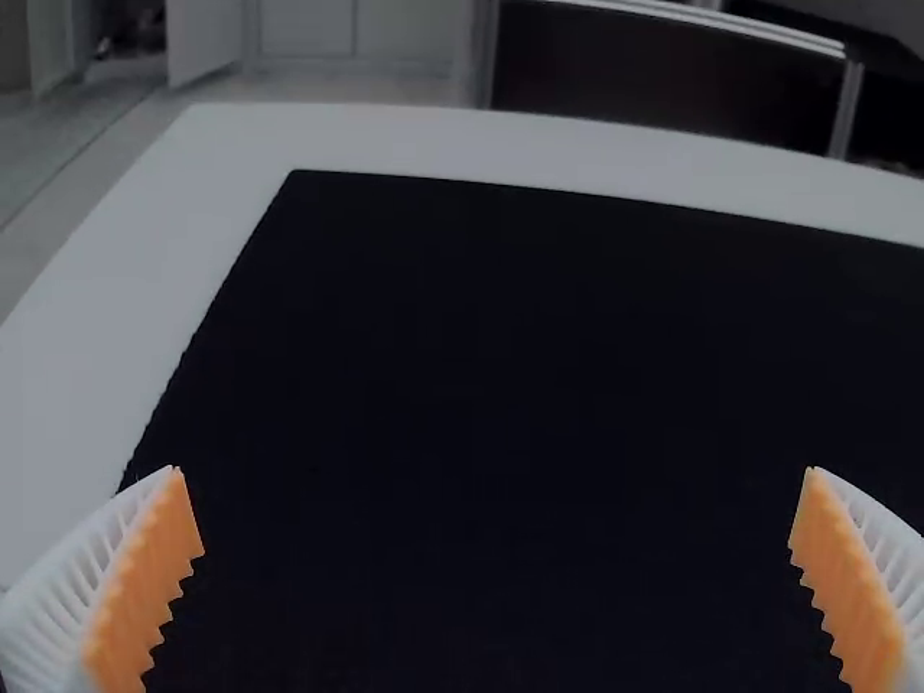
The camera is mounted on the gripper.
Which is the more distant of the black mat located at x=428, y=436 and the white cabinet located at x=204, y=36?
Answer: The white cabinet
